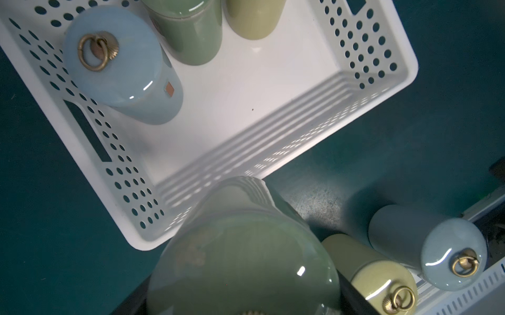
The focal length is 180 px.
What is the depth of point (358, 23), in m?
0.21
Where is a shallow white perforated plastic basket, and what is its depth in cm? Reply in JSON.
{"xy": [281, 89], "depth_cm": 25.2}
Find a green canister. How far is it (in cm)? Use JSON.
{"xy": [253, 16], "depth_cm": 19.9}
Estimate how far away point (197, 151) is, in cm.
24.5
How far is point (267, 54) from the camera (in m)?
0.25
